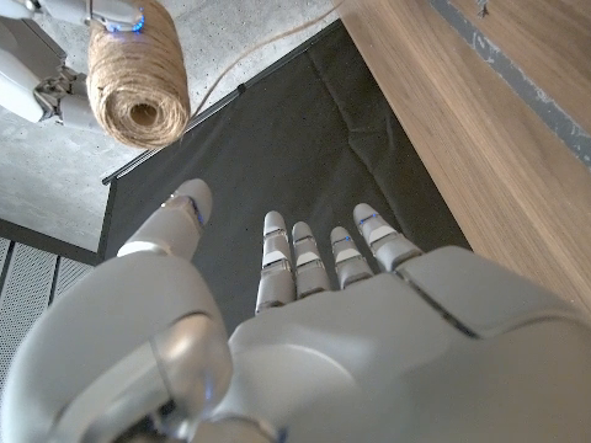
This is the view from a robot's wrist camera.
The surface at (429, 155) or the surface at (53, 94), farther from camera? the surface at (429, 155)
Is the distance from the camera to the surface at (224, 102) greater than the distance to the surface at (538, 28)? Return a boolean. true
Tell me the distance between the camera and the surface at (453, 83). approx. 33.1 centimetres
Is the surface at (62, 32) at less than 40 centimetres from the camera? Return a boolean. false
